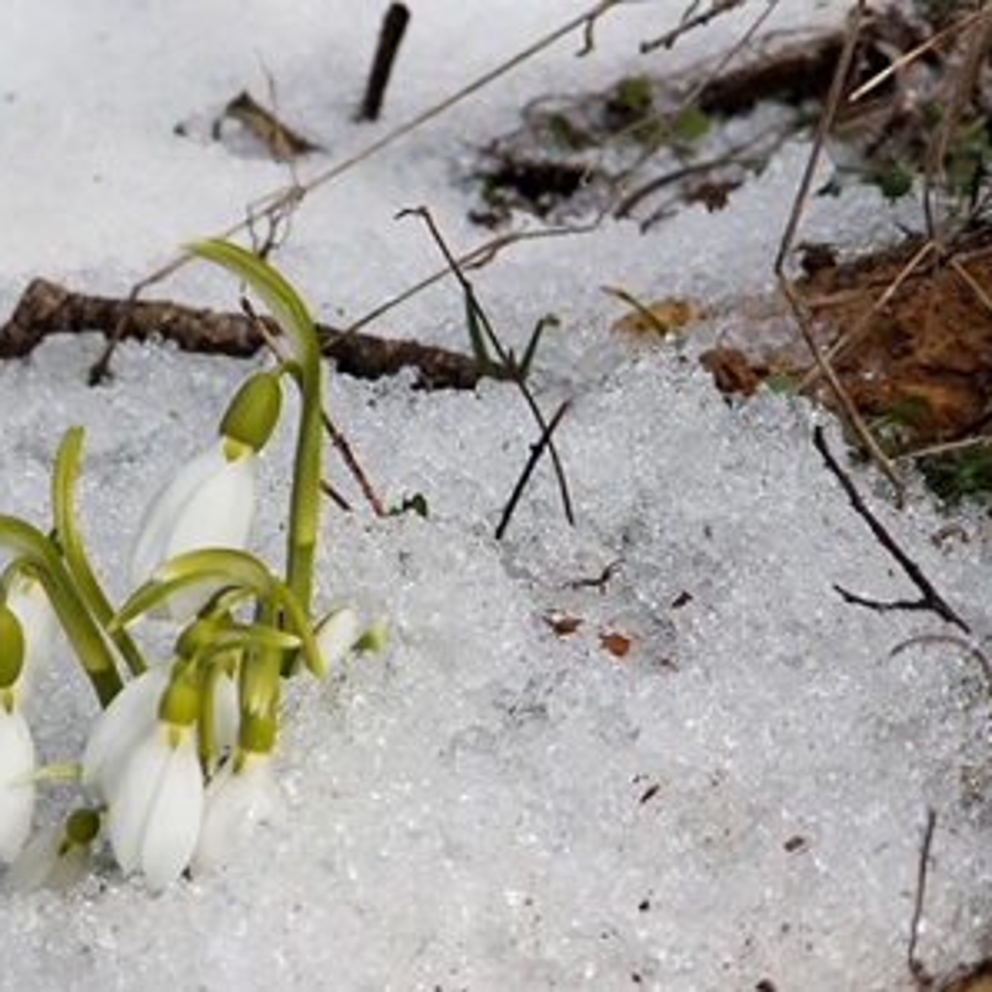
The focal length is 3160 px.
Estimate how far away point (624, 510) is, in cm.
40.1
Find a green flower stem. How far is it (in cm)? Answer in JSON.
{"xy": [311, 404], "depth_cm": 33.2}
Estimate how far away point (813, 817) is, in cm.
34.9
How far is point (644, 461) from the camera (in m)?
0.408
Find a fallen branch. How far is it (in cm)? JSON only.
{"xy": [214, 334], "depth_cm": 46.2}
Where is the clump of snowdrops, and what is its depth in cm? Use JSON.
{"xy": [151, 707], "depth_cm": 32.5}
